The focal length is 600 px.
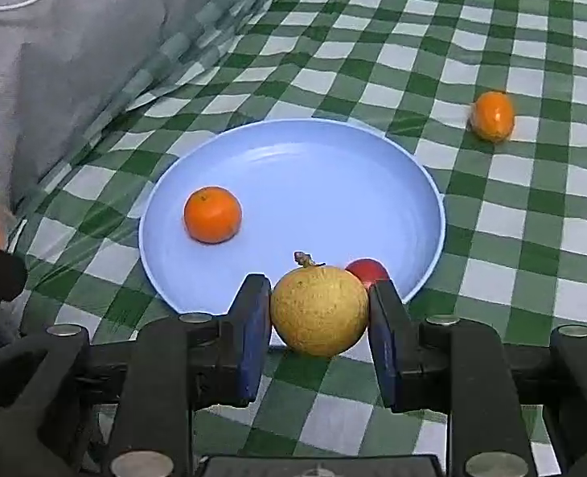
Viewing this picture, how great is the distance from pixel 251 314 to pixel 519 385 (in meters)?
0.05

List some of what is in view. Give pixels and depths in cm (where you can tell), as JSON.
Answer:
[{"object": "yellow-brown pear", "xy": [320, 309], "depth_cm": 13.4}, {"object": "tomato", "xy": [368, 270]}]

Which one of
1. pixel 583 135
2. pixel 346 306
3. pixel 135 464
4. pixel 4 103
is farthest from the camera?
pixel 583 135

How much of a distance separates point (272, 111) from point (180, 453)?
1.416ft

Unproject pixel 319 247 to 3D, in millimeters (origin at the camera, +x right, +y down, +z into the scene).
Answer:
(17, 6, 398)

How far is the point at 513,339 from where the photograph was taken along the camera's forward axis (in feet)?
1.11

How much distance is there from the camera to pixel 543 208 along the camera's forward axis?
1.344ft

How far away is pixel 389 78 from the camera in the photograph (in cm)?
51.6

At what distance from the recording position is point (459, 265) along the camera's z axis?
1.253 feet

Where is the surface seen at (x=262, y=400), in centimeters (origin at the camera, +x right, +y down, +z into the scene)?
(-1.8, 9.3, 33.6)

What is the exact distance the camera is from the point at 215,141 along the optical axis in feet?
1.46

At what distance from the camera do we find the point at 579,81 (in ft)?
1.62

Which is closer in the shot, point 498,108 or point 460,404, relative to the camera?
point 460,404

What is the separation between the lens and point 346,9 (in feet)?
2.00

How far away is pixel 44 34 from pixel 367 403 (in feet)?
1.12

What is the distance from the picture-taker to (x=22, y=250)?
1.337 ft

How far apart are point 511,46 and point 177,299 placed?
40.3 cm
